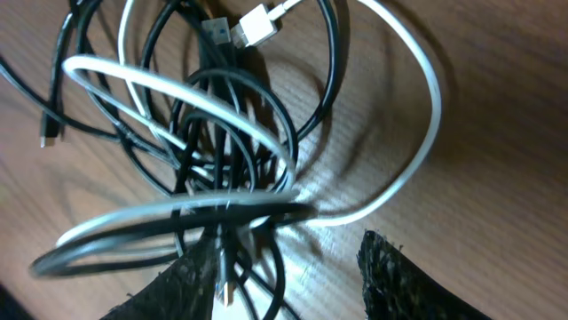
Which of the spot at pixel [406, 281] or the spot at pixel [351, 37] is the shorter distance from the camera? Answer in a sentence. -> The spot at pixel [406, 281] is closer to the camera.
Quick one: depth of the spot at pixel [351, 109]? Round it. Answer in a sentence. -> Its depth is about 13 centimeters.
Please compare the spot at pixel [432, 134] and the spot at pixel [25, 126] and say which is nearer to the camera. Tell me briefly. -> Closer: the spot at pixel [432, 134]
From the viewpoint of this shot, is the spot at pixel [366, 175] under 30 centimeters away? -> Yep
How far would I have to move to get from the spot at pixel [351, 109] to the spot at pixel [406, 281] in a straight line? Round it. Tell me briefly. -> roughly 8 centimeters
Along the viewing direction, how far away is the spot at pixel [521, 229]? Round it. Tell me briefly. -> Close to 12 centimeters.
